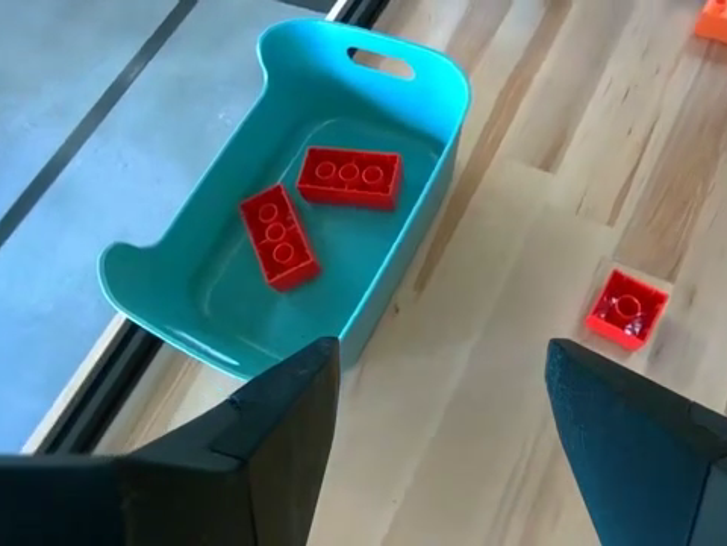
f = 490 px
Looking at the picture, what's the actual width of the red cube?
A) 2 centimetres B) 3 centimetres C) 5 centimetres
B
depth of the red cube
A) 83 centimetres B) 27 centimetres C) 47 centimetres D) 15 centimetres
B
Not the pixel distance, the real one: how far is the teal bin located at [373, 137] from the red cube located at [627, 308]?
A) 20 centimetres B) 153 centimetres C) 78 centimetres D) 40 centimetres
A
